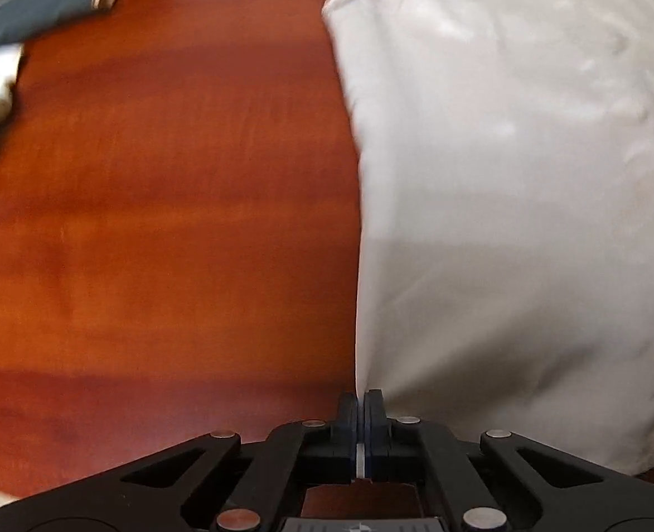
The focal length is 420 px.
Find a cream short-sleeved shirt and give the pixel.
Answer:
(522, 185)

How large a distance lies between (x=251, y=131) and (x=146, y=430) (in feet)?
0.649

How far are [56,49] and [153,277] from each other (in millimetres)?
308

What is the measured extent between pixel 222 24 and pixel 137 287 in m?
0.244

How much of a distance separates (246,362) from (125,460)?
3.58 inches

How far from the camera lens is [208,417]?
0.204 metres

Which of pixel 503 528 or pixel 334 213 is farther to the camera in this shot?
pixel 334 213

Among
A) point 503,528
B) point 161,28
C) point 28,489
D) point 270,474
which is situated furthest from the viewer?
point 161,28

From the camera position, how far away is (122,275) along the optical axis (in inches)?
9.16

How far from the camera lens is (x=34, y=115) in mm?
286

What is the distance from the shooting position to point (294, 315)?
0.742ft

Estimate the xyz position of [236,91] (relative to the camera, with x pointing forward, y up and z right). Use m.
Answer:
(0.287, 0.130, -0.069)

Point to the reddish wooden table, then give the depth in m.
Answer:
[132, 212], 0.248 m

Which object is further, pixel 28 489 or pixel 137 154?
pixel 137 154

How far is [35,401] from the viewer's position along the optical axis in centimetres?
20.2

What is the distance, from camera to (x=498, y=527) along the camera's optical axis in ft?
0.178

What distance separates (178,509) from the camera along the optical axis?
6.2 centimetres

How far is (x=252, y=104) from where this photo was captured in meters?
0.282

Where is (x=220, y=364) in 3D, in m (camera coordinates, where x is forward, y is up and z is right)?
(0.215, -0.052, -0.058)
